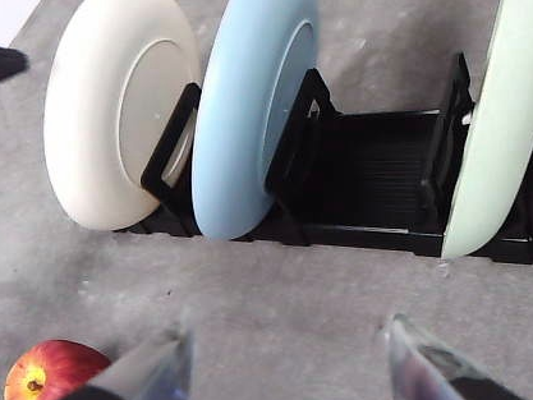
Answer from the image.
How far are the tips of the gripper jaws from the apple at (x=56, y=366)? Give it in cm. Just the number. 33.2
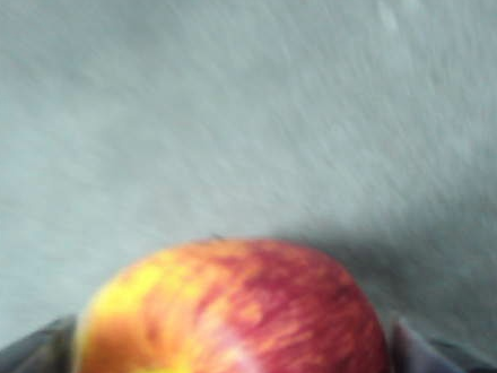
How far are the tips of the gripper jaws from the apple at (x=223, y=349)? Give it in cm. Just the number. 3.9
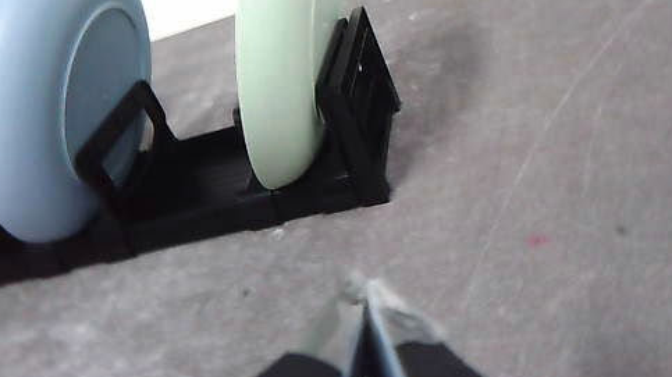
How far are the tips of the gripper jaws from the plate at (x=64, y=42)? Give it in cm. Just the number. 29.0
